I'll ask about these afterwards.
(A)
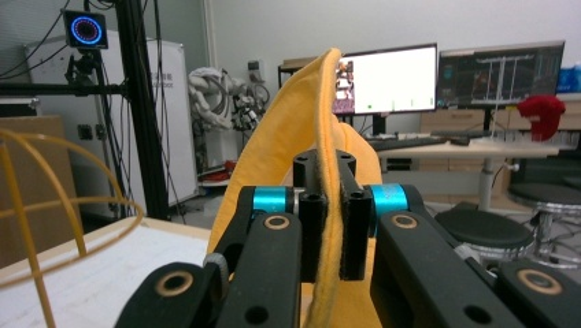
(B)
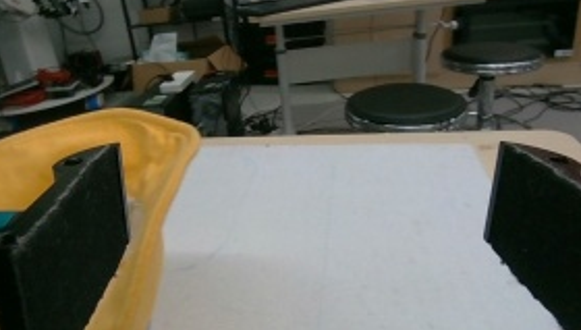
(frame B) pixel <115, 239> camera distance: 10 centimeters.
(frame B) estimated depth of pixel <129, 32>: 323 centimeters.
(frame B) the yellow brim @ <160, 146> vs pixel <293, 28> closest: The yellow brim @ <160, 146>.
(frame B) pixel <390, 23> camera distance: 263 centimeters.
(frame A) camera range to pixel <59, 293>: 44 centimeters.
